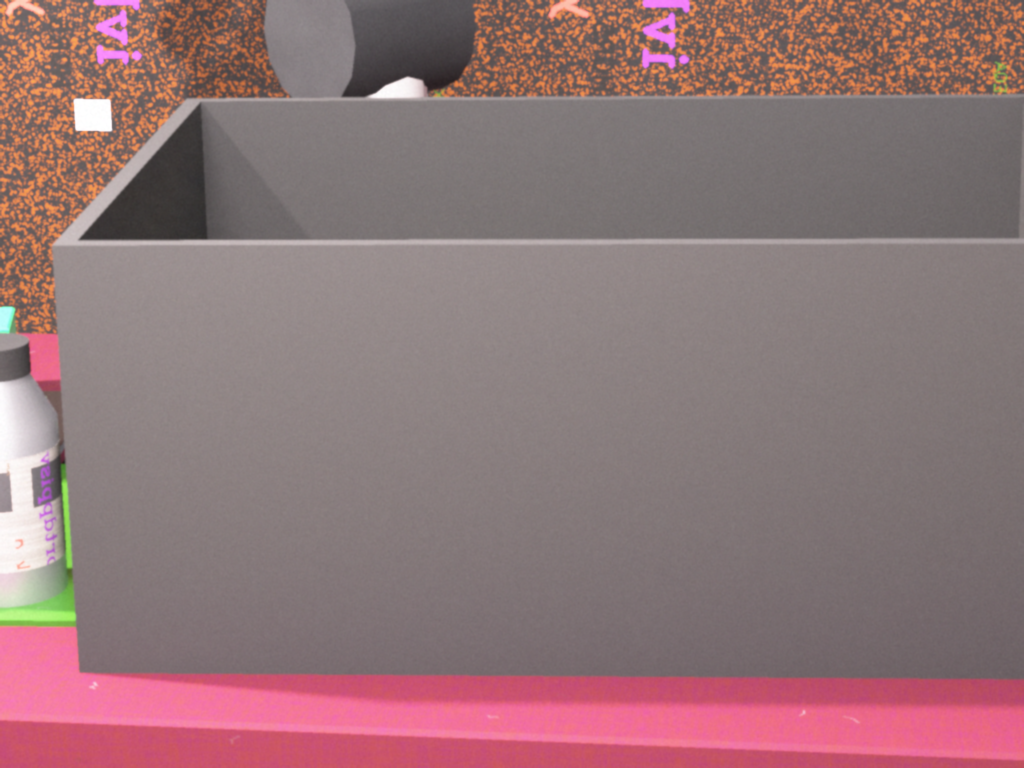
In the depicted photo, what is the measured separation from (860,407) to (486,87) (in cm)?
75.4

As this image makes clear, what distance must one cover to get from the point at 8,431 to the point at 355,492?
0.161m

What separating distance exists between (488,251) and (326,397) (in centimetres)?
8.3

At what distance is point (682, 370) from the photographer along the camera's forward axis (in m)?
1.024

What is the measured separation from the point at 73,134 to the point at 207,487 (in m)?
0.780

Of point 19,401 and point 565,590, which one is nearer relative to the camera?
point 565,590

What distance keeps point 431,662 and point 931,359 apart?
223 mm

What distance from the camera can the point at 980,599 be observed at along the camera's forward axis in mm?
1043

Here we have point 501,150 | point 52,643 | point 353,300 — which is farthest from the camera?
point 501,150

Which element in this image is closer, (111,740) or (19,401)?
(111,740)

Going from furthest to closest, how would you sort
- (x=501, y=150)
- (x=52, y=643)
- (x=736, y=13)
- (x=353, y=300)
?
1. (x=736, y=13)
2. (x=501, y=150)
3. (x=52, y=643)
4. (x=353, y=300)

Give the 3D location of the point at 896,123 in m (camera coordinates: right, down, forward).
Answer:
(0.179, -0.121, 1.288)

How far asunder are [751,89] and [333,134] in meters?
0.478

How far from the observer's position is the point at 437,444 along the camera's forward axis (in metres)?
1.037

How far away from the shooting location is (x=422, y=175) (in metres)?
1.308

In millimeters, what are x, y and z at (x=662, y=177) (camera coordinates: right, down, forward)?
(71, -97, 1302)

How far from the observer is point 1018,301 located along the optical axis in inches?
39.76

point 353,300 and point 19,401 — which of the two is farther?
point 19,401

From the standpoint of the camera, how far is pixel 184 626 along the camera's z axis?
1064 millimetres

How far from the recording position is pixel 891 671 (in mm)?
1053

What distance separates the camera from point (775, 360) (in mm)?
1021

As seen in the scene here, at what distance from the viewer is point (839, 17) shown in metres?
1.698

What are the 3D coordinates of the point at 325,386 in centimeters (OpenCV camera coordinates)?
(-7.0, 0.1, 103.3)
